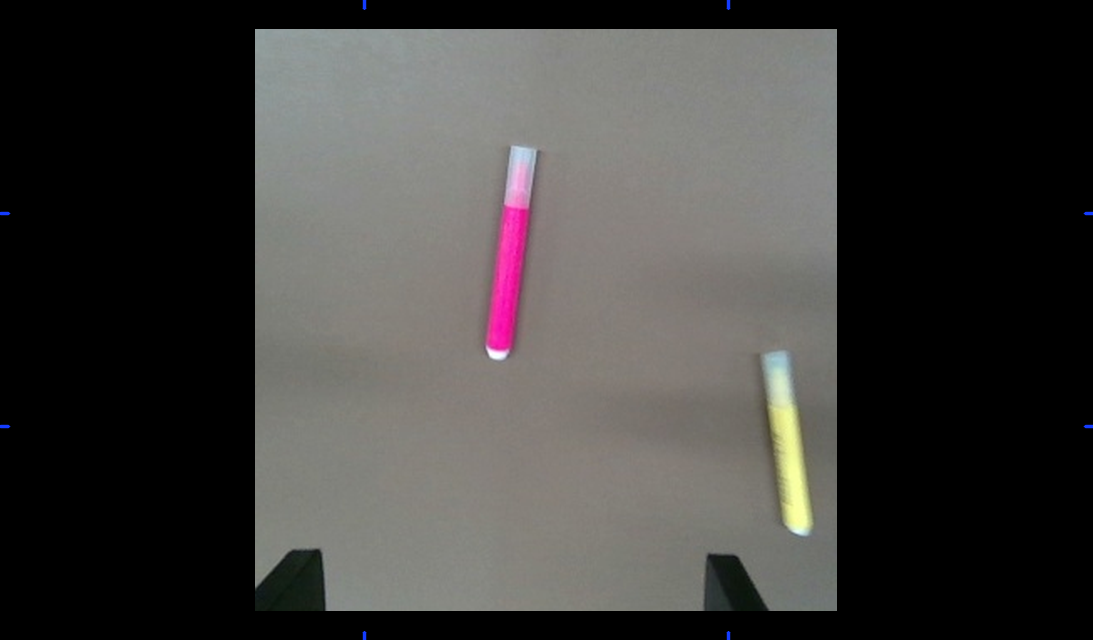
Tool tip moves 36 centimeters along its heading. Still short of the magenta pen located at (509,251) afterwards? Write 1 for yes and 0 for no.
0
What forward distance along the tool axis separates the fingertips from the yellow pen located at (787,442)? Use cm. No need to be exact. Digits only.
26
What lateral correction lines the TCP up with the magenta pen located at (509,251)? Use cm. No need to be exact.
left 2
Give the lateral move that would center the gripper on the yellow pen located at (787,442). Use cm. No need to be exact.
right 16
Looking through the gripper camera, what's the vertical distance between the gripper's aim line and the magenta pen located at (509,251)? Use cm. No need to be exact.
up 8
